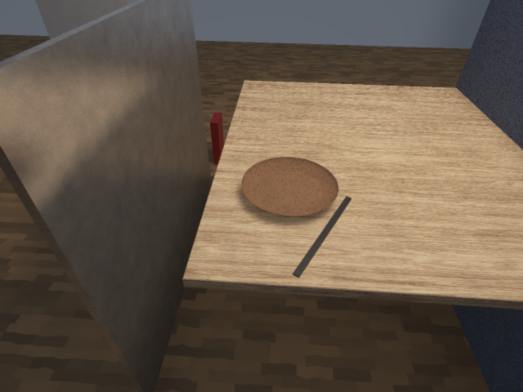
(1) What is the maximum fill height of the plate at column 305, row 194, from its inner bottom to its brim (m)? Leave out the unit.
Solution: 0.02
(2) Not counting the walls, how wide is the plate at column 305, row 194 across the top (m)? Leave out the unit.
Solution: 0.25
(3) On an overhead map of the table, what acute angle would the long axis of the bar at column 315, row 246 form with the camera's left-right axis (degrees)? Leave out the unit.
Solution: 57
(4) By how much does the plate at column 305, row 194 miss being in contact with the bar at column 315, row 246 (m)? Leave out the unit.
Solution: 0.02
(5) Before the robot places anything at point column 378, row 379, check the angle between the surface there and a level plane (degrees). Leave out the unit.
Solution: 0
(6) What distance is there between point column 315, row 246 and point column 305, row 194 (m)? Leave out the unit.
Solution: 0.18
